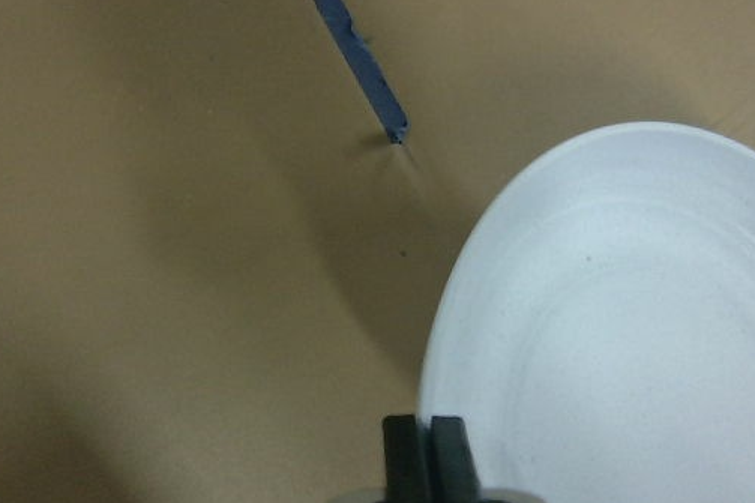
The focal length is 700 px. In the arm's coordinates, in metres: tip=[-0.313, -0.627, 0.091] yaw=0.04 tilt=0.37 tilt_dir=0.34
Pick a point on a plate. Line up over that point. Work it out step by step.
Plate: pixel (665, 343)
Going straight down, the gripper lands at: (313, 372)
Error right in the image ≈ 0.087 m
Error up in the image ≈ 0.018 m
Image right, in the arm's axes = (cos(yaw), sin(yaw)) = (cos(0.04), sin(0.04)) = (0.999, 0.040)
Image up, in the arm's axes = (-sin(yaw), cos(yaw)) = (-0.040, 0.999)
Move = error right · image right + error up · image up = 0.087 · (0.999, 0.040) + 0.018 · (-0.040, 0.999) = (0.086, 0.021) m
Goal = tip + move = (-0.313, -0.627) + (0.086, 0.021) = (-0.227, -0.606) m
Distance to move = √(0.086² + 0.021²) = 0.089 m
Lined up before the move (within 0.02 m)? 0.089 ≥ 0.02, so no
